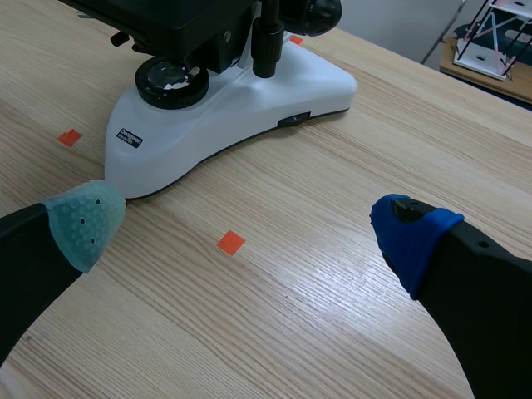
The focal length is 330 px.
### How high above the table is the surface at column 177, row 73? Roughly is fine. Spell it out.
nine centimetres

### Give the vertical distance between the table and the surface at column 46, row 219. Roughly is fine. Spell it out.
twenty-one centimetres

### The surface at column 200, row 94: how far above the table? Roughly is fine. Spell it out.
eight centimetres

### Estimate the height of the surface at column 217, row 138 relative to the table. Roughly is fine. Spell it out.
four centimetres

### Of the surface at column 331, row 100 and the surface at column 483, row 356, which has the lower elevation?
the surface at column 331, row 100

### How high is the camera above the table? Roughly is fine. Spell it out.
twenty-nine centimetres

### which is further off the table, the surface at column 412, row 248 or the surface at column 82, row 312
the surface at column 412, row 248

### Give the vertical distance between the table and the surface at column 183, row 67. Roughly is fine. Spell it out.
nine centimetres

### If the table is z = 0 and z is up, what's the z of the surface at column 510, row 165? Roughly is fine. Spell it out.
zero centimetres

